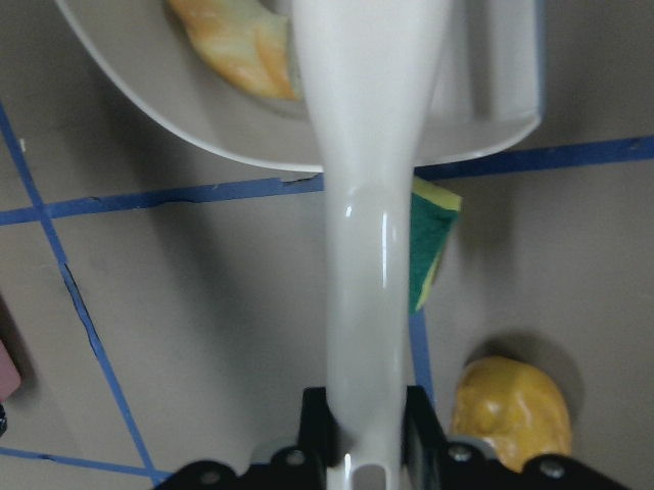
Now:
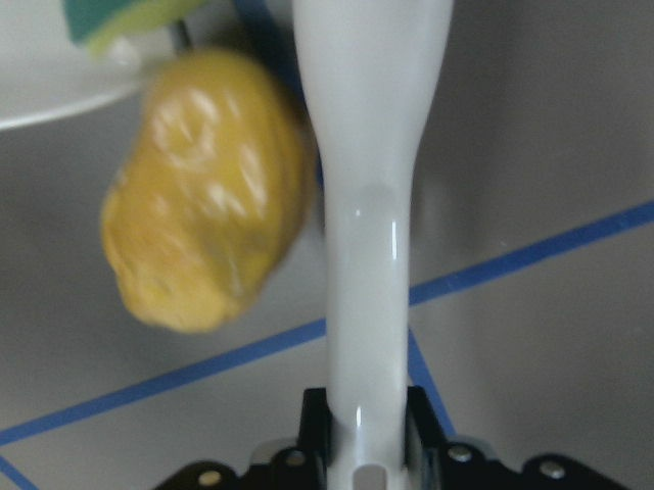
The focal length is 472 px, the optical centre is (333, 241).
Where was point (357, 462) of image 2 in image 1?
moved
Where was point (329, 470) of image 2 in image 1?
moved
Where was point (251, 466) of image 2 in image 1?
on the gripper
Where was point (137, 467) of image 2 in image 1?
out of view
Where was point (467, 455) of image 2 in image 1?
on the gripper
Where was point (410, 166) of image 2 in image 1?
moved
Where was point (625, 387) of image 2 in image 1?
out of view
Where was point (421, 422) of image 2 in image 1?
on the gripper
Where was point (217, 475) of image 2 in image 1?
on the gripper
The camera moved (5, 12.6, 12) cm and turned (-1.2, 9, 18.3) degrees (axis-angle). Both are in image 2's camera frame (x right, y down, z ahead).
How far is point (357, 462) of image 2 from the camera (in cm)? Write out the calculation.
In image 1: it moved, so can't triangulate
Depth: about 13.1 cm
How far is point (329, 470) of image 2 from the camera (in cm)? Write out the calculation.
In image 1: it moved, so can't triangulate
Depth: about 13.3 cm
